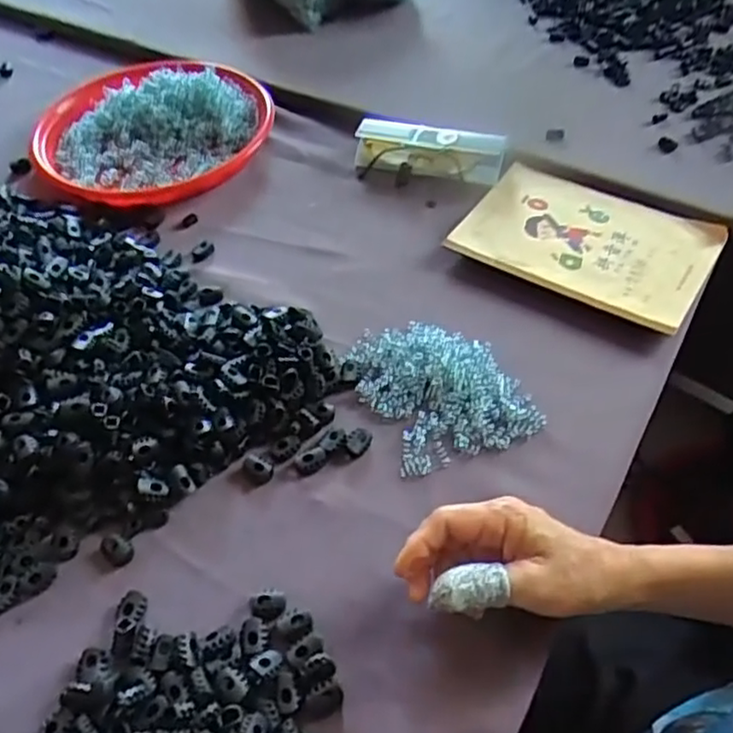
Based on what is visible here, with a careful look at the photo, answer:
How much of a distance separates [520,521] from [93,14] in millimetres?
1017

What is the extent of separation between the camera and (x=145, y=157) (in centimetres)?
75.2

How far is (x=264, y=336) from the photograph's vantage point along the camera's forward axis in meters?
0.54

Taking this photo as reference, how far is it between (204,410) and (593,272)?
1.146ft

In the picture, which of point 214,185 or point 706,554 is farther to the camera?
point 214,185

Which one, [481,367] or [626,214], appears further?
[626,214]

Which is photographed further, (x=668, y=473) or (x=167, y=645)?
(x=668, y=473)

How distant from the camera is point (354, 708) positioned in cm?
39.0

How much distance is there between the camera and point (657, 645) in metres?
0.50

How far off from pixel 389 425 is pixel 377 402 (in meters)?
0.02

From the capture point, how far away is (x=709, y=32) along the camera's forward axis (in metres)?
0.87

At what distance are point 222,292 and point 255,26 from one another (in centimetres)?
49.8

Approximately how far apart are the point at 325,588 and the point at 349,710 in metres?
0.07

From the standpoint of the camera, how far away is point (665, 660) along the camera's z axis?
0.49 m

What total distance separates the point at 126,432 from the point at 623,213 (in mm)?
477

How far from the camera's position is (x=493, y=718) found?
384 millimetres

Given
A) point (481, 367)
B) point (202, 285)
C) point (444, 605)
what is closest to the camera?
point (444, 605)

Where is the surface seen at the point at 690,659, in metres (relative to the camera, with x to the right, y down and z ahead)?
(0.231, 0.208, 0.489)

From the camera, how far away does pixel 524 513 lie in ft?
1.30

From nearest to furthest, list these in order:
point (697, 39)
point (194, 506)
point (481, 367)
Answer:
1. point (194, 506)
2. point (481, 367)
3. point (697, 39)

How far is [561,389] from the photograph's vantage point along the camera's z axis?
546 mm

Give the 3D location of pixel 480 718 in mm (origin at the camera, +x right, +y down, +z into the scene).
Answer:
(64, 197, 385)

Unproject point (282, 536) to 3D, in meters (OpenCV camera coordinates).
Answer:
(-0.056, 0.113, 0.457)
